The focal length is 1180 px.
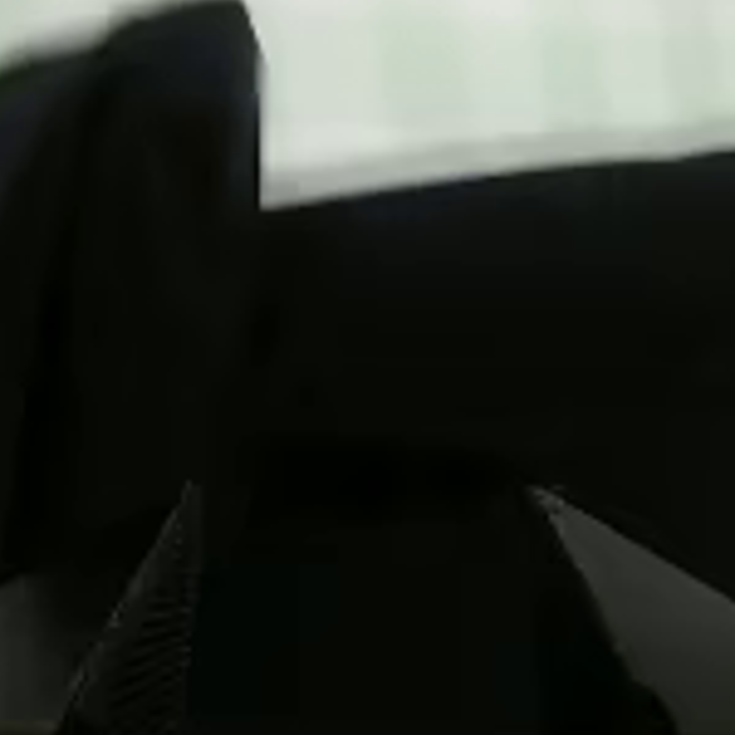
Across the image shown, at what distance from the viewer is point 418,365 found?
1.258 ft

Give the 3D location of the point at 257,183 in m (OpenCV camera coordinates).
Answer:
(-0.033, -0.054, 0.348)

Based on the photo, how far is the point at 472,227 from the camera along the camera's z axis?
401 millimetres

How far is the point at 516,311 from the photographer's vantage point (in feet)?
1.35

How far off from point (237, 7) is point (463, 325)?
0.415ft

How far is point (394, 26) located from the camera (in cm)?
38.8

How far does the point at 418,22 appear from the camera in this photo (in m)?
0.39

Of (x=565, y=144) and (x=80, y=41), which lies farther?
(x=565, y=144)

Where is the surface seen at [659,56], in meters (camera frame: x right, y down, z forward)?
(0.118, -0.126, 0.473)

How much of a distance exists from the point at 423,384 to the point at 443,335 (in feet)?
0.06

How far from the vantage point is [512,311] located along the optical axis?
40.9cm

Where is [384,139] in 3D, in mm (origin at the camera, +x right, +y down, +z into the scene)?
(6, -74, 383)

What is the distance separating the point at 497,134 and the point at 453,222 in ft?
0.14

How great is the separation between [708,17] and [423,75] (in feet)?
0.55

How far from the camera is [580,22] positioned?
1.459ft

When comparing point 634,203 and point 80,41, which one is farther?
point 634,203

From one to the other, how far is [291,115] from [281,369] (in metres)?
0.08

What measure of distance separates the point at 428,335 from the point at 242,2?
0.394 ft

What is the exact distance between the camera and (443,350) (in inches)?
15.36

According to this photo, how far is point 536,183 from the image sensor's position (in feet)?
1.38
